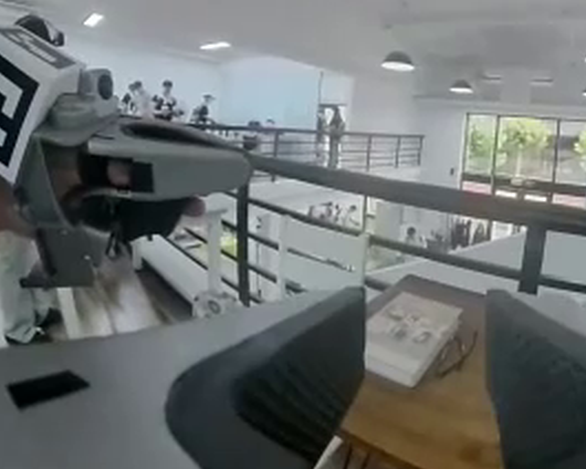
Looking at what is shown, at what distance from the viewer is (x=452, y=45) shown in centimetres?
526.0

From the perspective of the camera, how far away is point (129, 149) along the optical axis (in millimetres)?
193

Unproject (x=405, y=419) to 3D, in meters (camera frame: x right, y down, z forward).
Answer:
(0.172, 0.337, 0.573)

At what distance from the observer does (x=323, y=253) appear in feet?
4.15

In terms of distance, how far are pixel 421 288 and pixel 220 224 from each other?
1137 mm

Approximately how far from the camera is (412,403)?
1.983ft

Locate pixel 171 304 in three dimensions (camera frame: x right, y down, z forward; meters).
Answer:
(-0.821, 0.481, 2.440)

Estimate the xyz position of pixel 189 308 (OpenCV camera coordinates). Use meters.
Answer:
(-0.674, 0.485, 2.346)

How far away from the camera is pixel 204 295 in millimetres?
1955

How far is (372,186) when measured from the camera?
1222 millimetres

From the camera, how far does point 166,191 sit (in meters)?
0.21

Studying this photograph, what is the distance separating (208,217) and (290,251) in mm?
582

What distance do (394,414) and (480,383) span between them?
190mm

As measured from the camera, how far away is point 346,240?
3.885ft

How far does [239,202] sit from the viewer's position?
1.90 m
